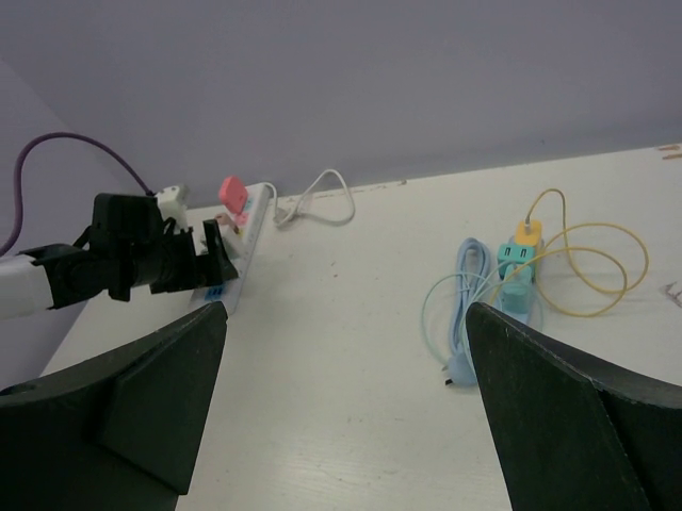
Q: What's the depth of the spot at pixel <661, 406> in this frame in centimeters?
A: 5.8
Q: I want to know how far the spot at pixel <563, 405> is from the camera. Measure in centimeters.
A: 8.3
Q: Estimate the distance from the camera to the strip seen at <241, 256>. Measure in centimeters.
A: 75.3
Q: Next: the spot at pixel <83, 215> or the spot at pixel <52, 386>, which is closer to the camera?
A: spot at pixel <52, 386>
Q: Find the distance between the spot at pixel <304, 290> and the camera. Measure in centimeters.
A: 67.0
